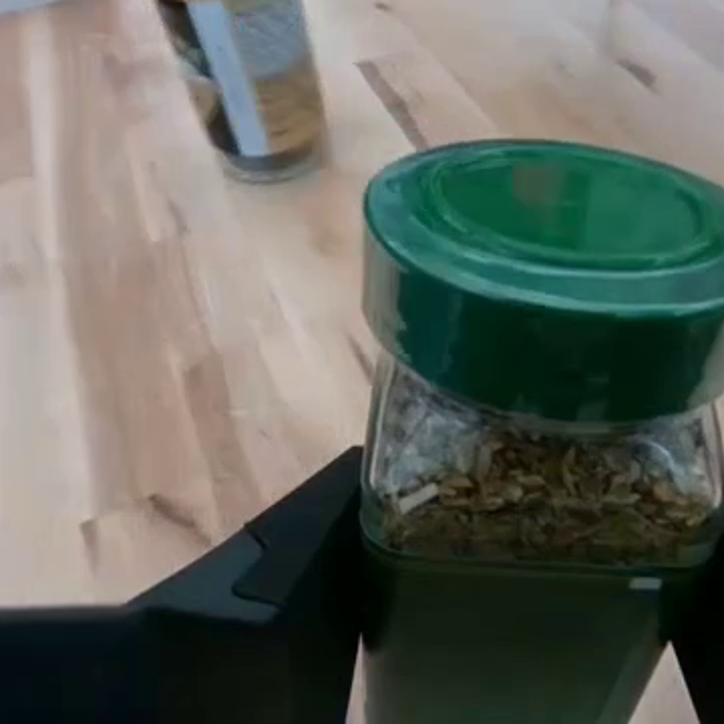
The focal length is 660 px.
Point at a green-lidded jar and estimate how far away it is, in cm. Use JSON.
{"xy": [572, 268], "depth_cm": 6.0}
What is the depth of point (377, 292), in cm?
6.6
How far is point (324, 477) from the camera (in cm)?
9.2
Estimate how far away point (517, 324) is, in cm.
5.8
